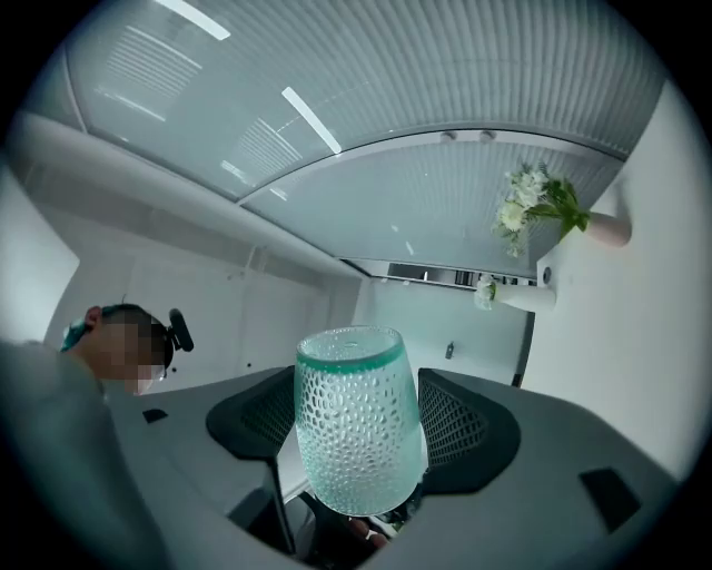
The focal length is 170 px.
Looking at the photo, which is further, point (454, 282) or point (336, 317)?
point (336, 317)

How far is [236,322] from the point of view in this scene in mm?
1908

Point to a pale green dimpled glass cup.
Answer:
[358,424]

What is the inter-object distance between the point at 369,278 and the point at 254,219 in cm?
186.8

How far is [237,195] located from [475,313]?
8.684 ft

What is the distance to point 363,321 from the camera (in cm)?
261.3

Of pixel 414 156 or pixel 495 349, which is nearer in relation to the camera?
pixel 414 156

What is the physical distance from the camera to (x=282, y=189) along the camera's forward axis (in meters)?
0.720

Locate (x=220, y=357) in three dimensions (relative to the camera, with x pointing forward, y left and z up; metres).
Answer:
(1.739, 1.780, -0.923)

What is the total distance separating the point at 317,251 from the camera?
1584 mm

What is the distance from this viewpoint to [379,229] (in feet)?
3.131

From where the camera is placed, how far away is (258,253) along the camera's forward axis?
6.282 ft

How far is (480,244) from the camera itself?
0.769 meters

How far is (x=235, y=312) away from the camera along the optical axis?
187.2 cm

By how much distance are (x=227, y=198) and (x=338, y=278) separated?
224.8 cm

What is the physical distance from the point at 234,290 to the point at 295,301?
106.7 centimetres

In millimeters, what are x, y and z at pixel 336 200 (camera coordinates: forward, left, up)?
(750, 102, 410)

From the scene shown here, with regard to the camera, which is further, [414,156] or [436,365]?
[436,365]
